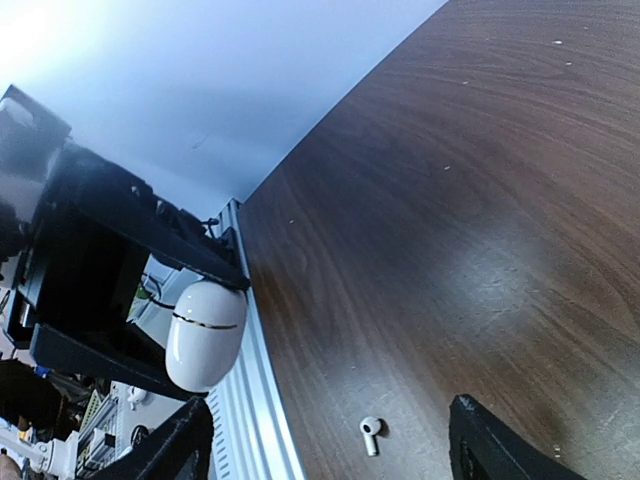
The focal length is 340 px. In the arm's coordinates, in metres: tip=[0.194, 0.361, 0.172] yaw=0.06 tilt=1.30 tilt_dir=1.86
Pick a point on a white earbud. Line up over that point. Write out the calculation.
White earbud: pixel (370, 425)
Where the gripper would land: (486, 450)
Gap right in the picture ≈ -0.085 m
Gap up in the picture ≈ 0.039 m
Picture right, in the arm's axes = (cos(yaw), sin(yaw)) = (cos(0.06), sin(0.06)) = (0.998, 0.060)
Picture up, in the arm's axes = (-sin(yaw), cos(yaw)) = (-0.060, 0.998)
Move = gap right × picture right + gap up × picture up = -0.085 × (0.998, 0.060) + 0.039 × (-0.060, 0.998) = (-0.087, 0.034) m
New position = tip + move = (0.194, 0.361) + (-0.087, 0.034) = (0.107, 0.395) m
Length of the move = √((-0.087)² + 0.034²) = 0.093 m
Lined up before moving (within 0.02 m)? 0.093 ≥ 0.02, so no
